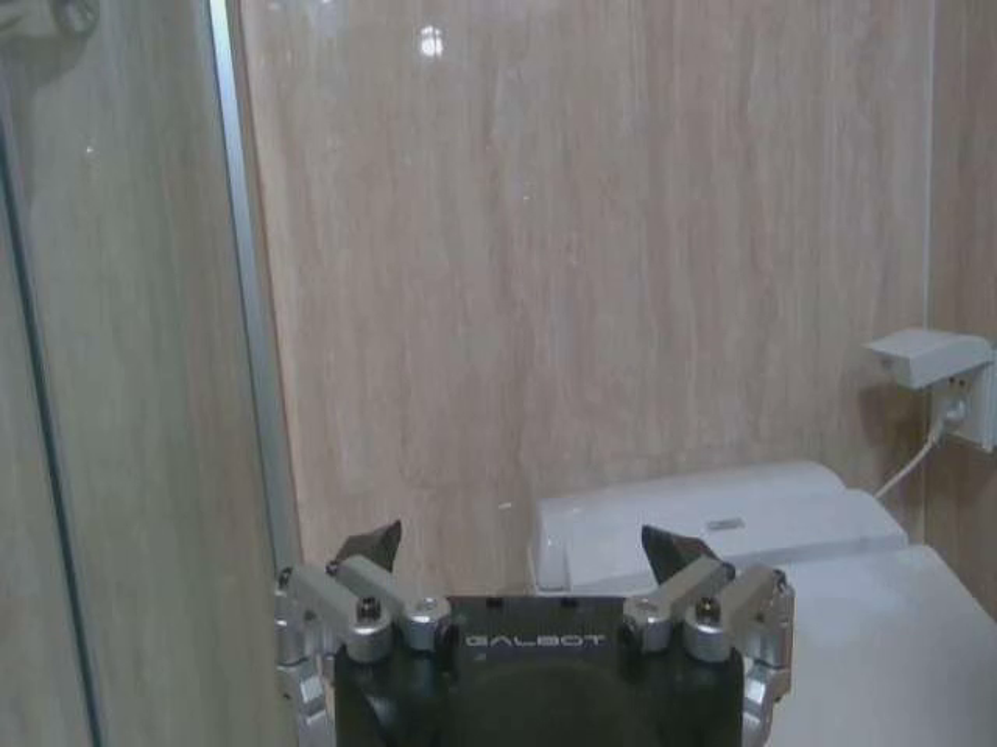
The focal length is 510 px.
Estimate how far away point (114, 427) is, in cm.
75.4
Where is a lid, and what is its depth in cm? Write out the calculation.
Location: (773, 514)
Edge pixels: (532, 554), (873, 498)
Apparent span = √((873 - 532)² + (554 - 498)²) = 346 px
Physical span ≈ 41.2 cm
Depth = focal length · physical span / apparent span = 510 · 41.2 / 346 = 60.7 cm
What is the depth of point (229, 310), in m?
0.748
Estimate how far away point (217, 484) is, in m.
0.753
